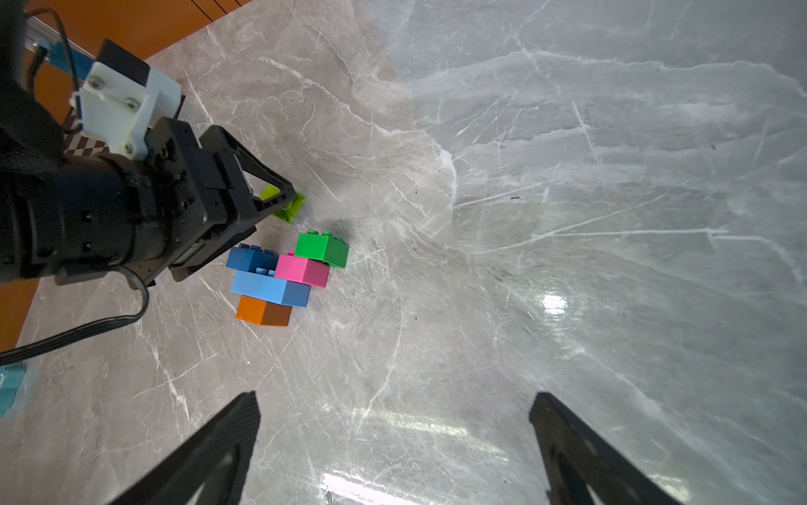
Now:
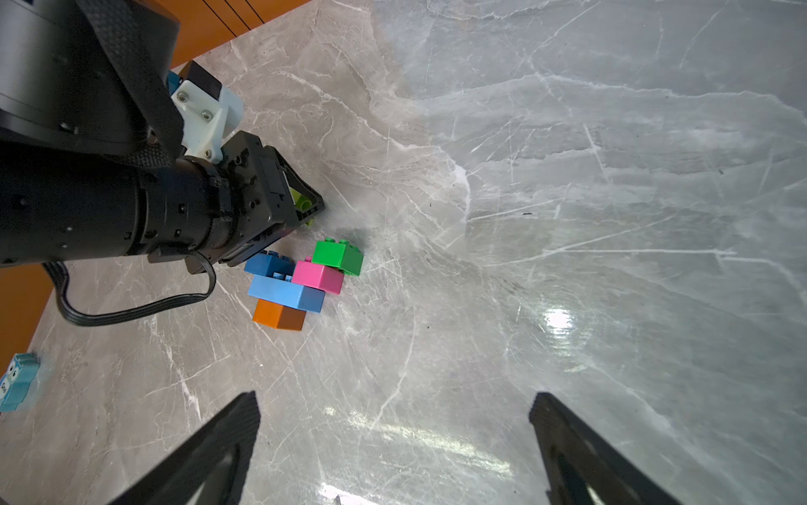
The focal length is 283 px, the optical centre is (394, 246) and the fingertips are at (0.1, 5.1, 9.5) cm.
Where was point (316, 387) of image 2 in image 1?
[304, 383]
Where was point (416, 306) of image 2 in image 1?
[403, 297]
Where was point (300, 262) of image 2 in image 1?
[283, 256]
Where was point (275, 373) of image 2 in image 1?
[262, 370]
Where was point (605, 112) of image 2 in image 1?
[595, 89]
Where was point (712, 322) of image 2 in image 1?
[704, 303]
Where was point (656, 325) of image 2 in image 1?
[647, 308]
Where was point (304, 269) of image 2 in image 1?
[287, 264]
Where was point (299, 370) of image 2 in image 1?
[286, 367]
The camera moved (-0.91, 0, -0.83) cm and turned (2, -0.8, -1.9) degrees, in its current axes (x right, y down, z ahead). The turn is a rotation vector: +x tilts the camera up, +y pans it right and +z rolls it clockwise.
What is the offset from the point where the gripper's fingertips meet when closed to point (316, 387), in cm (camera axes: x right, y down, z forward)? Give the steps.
Match in image 1: (304, 383)
Lens distortion: small
Corrected for the turn = (304, 383) rotated by (-2, 0.8, 1.9) degrees = (302, 392)
Parallax in x = 302 - 316 = -14 px
Pixels from centre = 302 - 394 = -92 px
Depth = (focal length × move right - pixels from centre × move ahead) / parallax = (283 × (-0.91) - (-92) × (-0.83)) / (-14) = (-257.53 - 76.36) / (-14) = -333.89 / (-14) = 23.8 cm
Right of the camera ≈ -6.7 cm
Down from the camera ≈ 11.1 cm
Offset = (right, down, depth) - fingertips = (-6.7, 11.1, 23.8) - (0.1, 5.1, 9.5) = (-6.8, 6.0, 14.3) cm
If I closed now, would that point be between the fingertips? no
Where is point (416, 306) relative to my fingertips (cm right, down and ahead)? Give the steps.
Match in image 1: (403, 297)
Lens distortion: small
Corrected for the turn = (403, 297) rotated by (-2, 0.8, 1.9) degrees = (405, 308)
Parallax in x = 405 - 416 = -11 px
Pixels from centre = 405 - 394 = 11 px
Depth = (focal length × move right - pixels from centre × move ahead) / parallax = (283 × (-0.91) - 11 × (-0.83)) / (-11) = (-257.53 - (-9.13)) / (-11) = -248.4 / (-11) = 22.6 cm
Right of the camera ≈ 1.7 cm
Down from the camera ≈ 4.5 cm
Offset = (right, down, depth) - fingertips = (1.7, 4.5, 22.6) - (0.1, 5.1, 9.5) = (1.6, -0.6, 13.1) cm
If I closed now, would that point be between the fingertips? no
